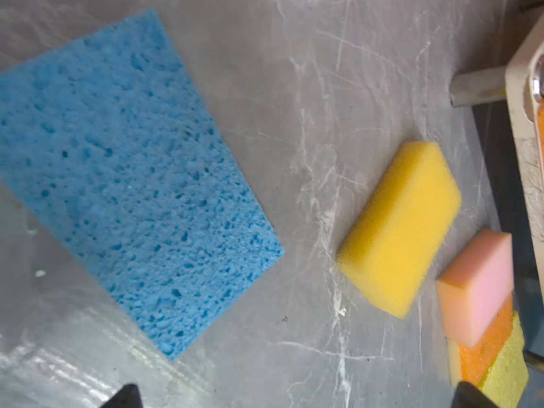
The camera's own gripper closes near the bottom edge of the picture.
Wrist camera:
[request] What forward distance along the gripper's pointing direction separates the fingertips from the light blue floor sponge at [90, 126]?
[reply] Around 0.059 m to go.
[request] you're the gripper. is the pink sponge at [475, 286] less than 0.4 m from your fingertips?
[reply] yes
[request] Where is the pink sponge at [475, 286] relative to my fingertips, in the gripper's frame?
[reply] It's 0.170 m right, 0.098 m down and 0.178 m forward.
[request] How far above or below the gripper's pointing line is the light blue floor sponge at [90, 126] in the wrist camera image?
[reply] Move 0.064 m up.
